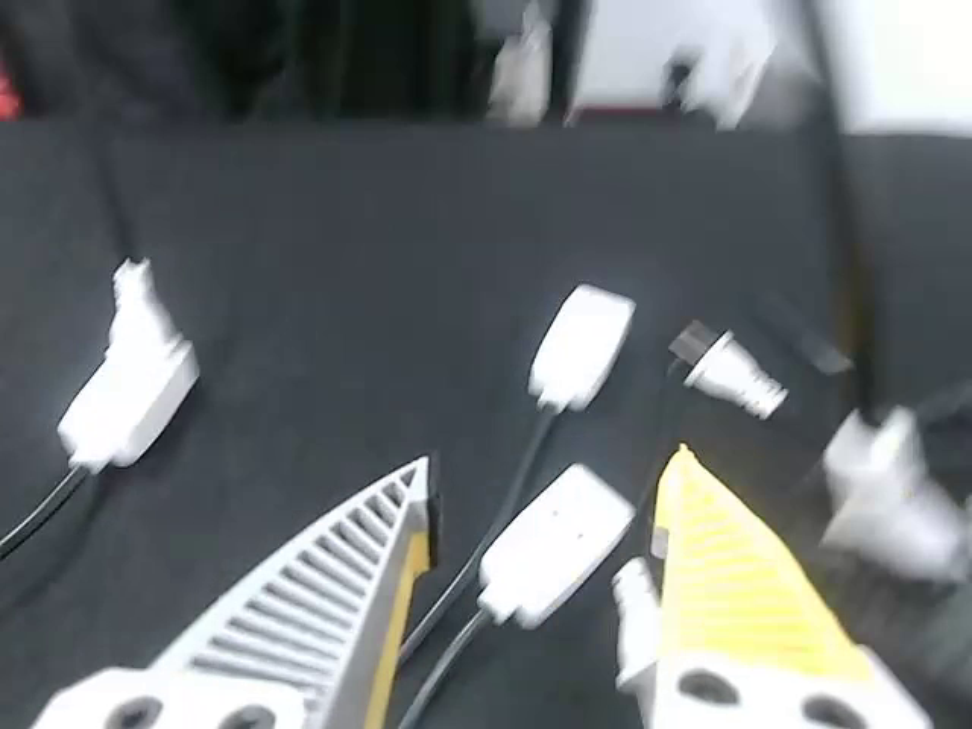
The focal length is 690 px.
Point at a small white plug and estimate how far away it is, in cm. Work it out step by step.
Position in the image: (635, 615)
Opposite edges: (635, 558), (640, 671)
Apparent span = sqrt((640 - 635)^2 + (671 - 558)^2) = 113 px
Real span: about 3.8 cm
Distance from the camera = focal length * real span / apparent span = 690 * 3.8 / 113 = 23.2 cm
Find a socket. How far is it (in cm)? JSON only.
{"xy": [553, 545], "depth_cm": 24.0}
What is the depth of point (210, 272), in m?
0.344
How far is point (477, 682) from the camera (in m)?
0.228
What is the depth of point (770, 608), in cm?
8.7
